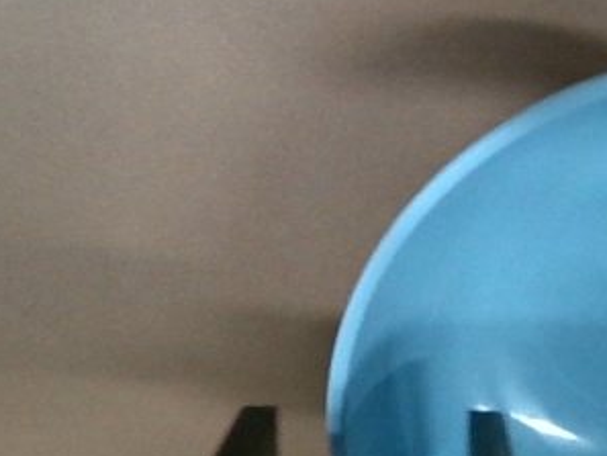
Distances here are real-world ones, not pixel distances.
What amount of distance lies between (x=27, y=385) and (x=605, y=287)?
150 mm

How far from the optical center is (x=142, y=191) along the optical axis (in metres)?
0.195

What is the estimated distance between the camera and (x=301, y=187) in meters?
0.186

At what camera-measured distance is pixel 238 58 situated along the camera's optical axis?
17.9 cm

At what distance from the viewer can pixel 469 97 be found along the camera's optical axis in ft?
0.561

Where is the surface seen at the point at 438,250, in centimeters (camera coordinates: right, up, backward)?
(2.7, -0.4, -15.7)

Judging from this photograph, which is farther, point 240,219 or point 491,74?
point 240,219

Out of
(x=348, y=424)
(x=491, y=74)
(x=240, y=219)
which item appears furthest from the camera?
(x=240, y=219)

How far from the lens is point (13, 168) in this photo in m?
0.200

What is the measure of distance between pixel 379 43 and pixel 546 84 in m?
0.038

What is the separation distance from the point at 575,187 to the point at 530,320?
0.034m

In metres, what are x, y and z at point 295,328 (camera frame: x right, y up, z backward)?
(-0.001, -0.025, -0.200)

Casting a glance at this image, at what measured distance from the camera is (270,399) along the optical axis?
0.209 meters

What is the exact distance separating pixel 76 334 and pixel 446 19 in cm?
12.2

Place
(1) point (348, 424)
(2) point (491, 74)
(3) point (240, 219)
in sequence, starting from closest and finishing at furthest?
1. (1) point (348, 424)
2. (2) point (491, 74)
3. (3) point (240, 219)

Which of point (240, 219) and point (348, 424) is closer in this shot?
point (348, 424)

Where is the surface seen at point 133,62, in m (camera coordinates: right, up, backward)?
(-0.038, 0.038, -0.184)

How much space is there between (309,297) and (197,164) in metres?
0.042

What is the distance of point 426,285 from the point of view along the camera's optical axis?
0.525 ft

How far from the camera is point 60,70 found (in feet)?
0.619

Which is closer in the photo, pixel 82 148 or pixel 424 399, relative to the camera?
pixel 424 399

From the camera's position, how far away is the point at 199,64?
181 mm
